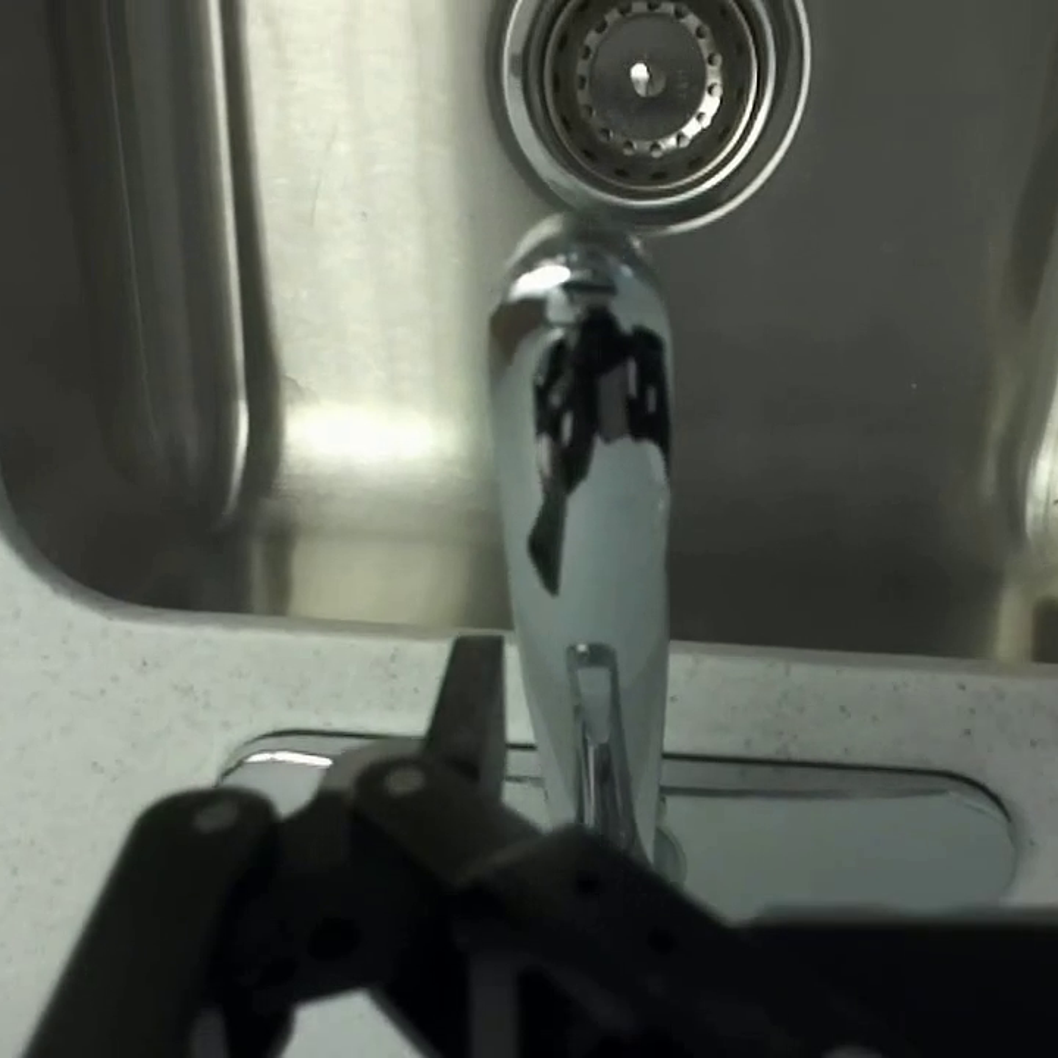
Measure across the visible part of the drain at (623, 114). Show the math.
True size ≈ 11.2 cm
Edges: (506, 114), (798, 114)
Size in the image = 798 - 506 = 292 px
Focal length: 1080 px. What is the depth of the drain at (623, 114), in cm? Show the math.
Depth = focal length · true size / size in the image = 1080 · 11.2 / 292 = 41.4 cm
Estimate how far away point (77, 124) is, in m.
0.374
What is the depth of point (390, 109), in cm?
41.4
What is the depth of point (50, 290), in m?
0.357
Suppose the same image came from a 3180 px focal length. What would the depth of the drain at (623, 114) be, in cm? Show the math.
Depth = focal length · true size / size in the image = 3180 · 11.2 / 292 = 122.0 cm
